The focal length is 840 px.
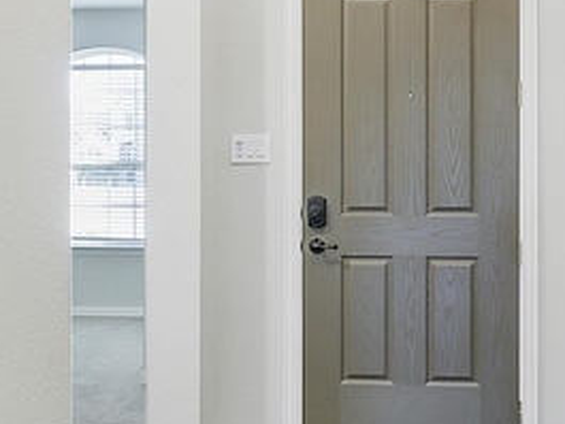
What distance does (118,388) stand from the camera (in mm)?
4526

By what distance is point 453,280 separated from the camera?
309 cm

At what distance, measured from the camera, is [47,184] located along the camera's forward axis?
6.31 ft

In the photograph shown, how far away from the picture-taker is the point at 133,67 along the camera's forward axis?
278 inches

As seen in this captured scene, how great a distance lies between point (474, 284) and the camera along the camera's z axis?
10.1 ft

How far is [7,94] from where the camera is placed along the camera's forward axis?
176 centimetres

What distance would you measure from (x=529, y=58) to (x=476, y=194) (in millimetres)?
537

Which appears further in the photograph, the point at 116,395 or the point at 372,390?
the point at 116,395

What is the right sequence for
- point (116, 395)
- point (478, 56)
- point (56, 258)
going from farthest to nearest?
1. point (116, 395)
2. point (478, 56)
3. point (56, 258)

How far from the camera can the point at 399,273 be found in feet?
10.3

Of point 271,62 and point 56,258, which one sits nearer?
point 56,258

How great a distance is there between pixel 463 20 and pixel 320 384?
1461 mm

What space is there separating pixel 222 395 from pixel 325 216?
776 millimetres

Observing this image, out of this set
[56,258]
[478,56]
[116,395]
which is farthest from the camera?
[116,395]

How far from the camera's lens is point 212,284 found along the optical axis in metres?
3.14

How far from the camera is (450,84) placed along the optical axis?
3033 mm

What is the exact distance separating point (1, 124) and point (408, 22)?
5.71 ft

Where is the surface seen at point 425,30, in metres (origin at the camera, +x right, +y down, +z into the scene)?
(0.53, -0.67, 3.04)

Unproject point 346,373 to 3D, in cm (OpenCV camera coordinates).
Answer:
(25, 61, 320)

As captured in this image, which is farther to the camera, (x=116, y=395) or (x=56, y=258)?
(x=116, y=395)

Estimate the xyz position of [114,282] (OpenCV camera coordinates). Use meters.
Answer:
(-1.34, 0.56, 7.15)

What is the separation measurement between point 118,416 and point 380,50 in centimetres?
208

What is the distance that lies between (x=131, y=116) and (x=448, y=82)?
4504mm
